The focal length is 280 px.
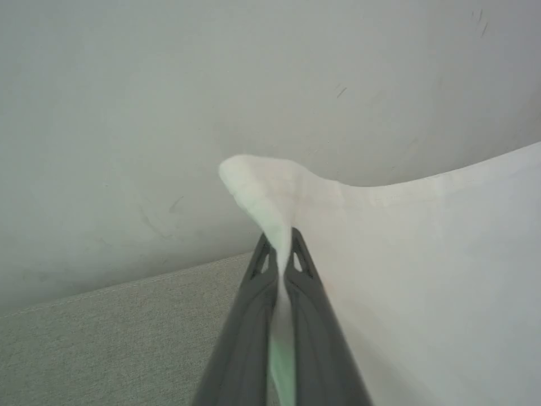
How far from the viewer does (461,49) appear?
297 mm

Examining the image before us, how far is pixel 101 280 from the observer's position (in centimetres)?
41.9

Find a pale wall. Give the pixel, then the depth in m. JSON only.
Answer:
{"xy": [156, 84], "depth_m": 0.251}

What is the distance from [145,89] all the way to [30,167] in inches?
5.53

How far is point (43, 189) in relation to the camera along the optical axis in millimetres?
296

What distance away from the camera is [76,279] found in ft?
1.330

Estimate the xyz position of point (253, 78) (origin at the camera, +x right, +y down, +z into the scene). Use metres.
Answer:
(-0.016, -0.122, 0.268)

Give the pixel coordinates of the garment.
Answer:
(438, 253)

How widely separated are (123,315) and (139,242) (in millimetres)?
148

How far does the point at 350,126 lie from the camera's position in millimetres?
337

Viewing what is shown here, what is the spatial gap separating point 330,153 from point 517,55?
27.4cm

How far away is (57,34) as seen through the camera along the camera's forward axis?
8.21 inches

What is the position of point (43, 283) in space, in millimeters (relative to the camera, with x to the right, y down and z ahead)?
(-310, 110, 393)

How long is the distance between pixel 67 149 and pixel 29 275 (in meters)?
0.217

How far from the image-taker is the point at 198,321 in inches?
9.77

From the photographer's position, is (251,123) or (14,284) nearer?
(251,123)

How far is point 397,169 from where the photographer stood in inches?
16.39

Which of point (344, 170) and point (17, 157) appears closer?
point (17, 157)

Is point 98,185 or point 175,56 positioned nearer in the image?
point 175,56
